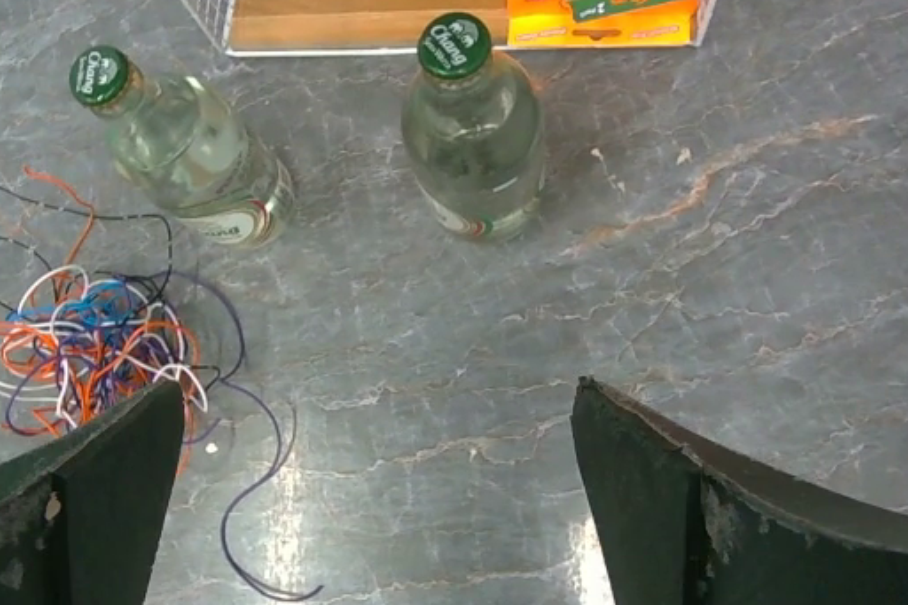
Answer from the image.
- left or right from the fingertips to the bottle at [181, 144]: Left
- remaining stroke from fingertips to the bottle at [181, 144]: 18.2 centimetres
